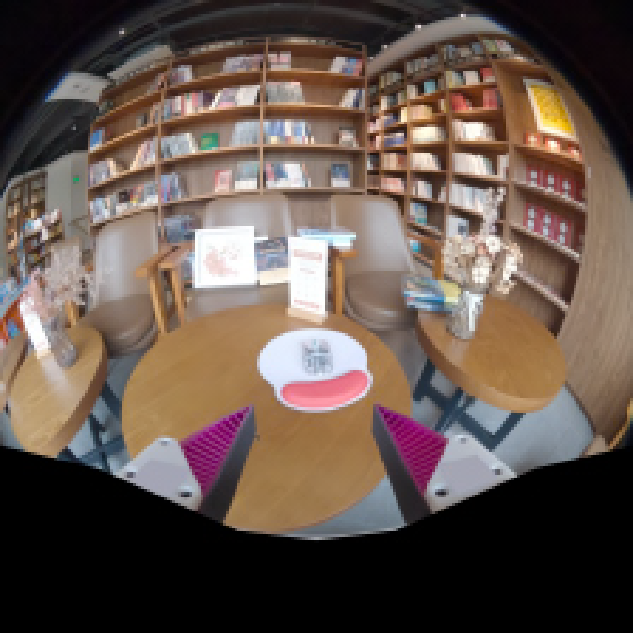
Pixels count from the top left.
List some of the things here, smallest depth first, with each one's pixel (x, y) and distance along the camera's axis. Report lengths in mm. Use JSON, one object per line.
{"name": "round wooden side table", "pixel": [300, 473], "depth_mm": 309}
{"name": "red sausage-shaped object", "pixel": [348, 385], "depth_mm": 445}
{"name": "round wooden side table", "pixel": [515, 363], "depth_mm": 504}
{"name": "glass vase", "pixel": [462, 323], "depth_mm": 587}
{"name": "white sign stand", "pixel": [306, 258], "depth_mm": 602}
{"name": "book", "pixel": [416, 286], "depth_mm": 771}
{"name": "brown leather chair", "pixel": [128, 306], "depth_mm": 915}
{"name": "white picture frame", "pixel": [224, 258], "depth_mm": 1078}
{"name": "book", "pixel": [272, 255], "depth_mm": 1117}
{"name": "brown leather chair", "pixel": [269, 216], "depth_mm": 1146}
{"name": "brown leather chair", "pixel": [368, 284], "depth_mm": 1153}
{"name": "book", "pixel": [210, 139], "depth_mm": 1576}
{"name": "book", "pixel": [221, 176], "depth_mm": 1836}
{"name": "book", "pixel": [340, 173], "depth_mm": 1942}

